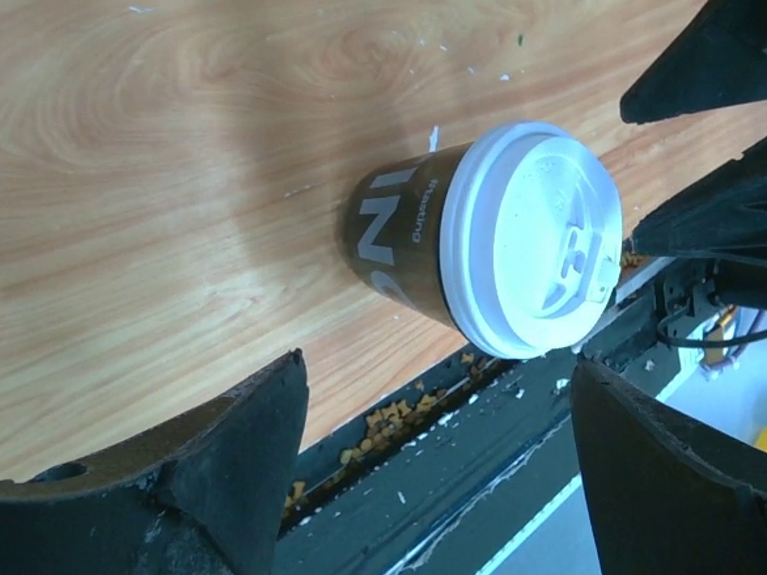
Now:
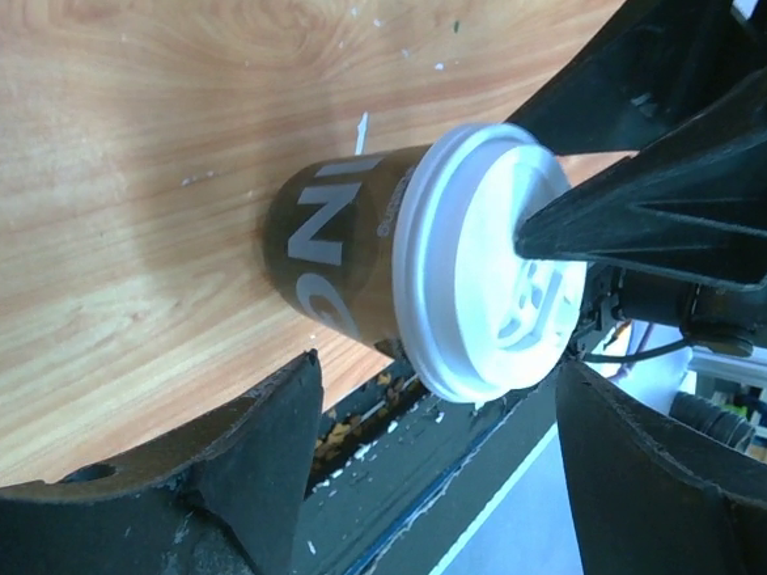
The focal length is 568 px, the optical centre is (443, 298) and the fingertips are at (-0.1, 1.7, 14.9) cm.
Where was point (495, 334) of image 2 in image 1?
[540, 305]
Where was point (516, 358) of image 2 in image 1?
[560, 321]
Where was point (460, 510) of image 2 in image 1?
[542, 480]
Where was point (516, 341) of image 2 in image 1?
[561, 306]
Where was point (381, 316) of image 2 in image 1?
[440, 301]
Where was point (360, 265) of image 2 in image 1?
[409, 261]
